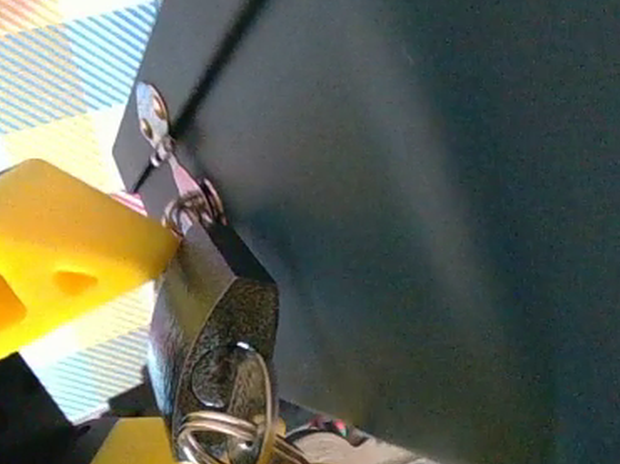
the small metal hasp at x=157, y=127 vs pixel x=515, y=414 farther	the small metal hasp at x=157, y=127
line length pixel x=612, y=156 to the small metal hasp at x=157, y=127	9.5 centimeters
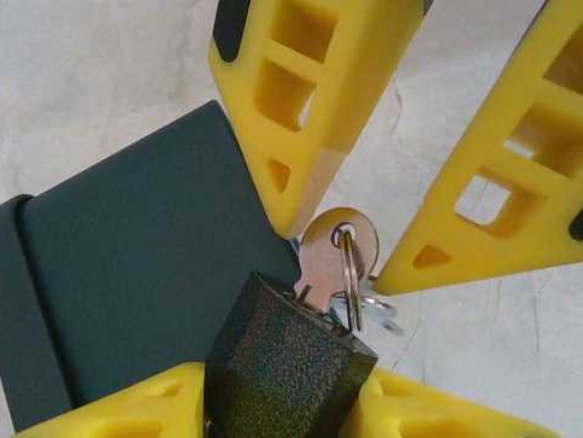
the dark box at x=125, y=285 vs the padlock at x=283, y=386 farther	the dark box
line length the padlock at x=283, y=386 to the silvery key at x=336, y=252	2.6 centimeters
